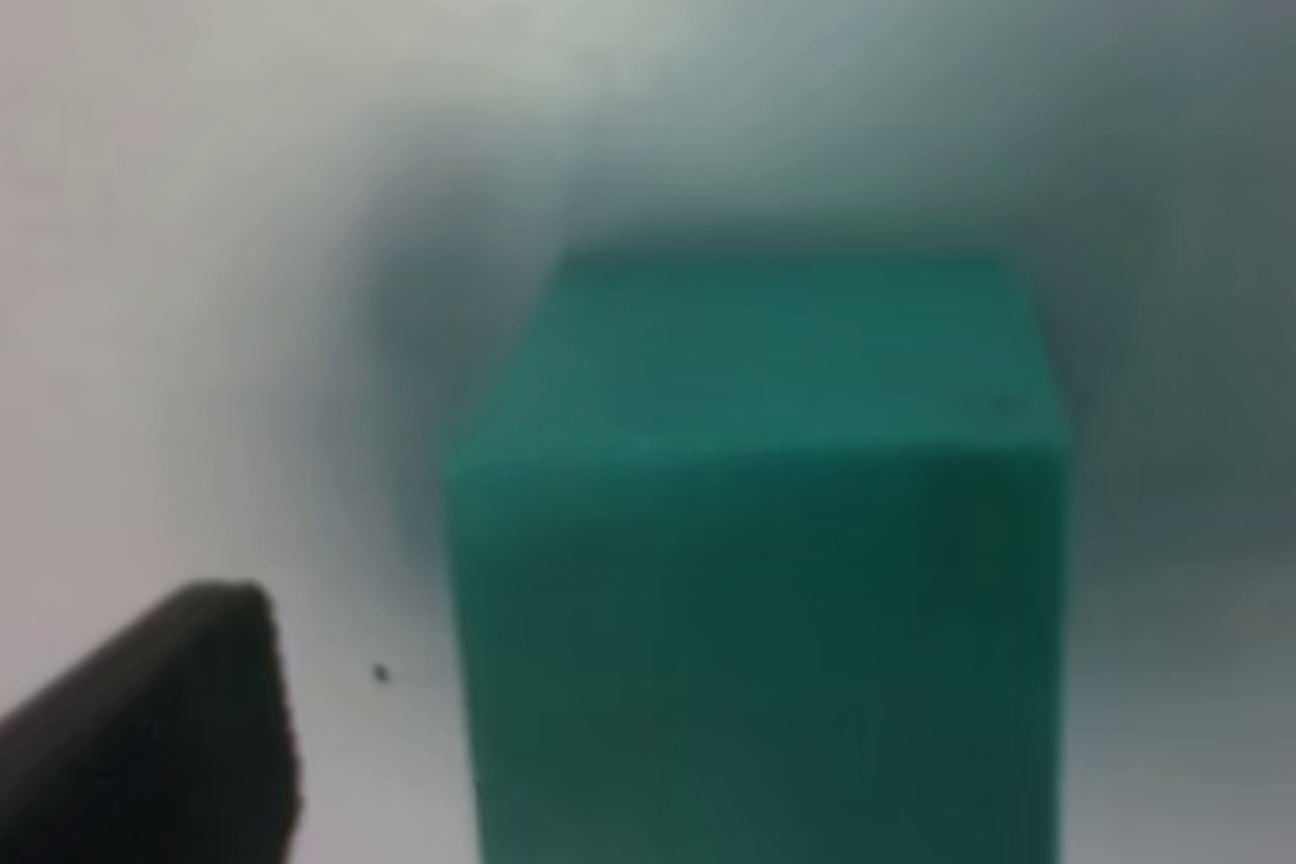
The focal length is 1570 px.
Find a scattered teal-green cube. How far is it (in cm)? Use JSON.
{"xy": [754, 554], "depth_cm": 10.4}
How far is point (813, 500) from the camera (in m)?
0.103
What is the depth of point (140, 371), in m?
0.140
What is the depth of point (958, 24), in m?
0.133
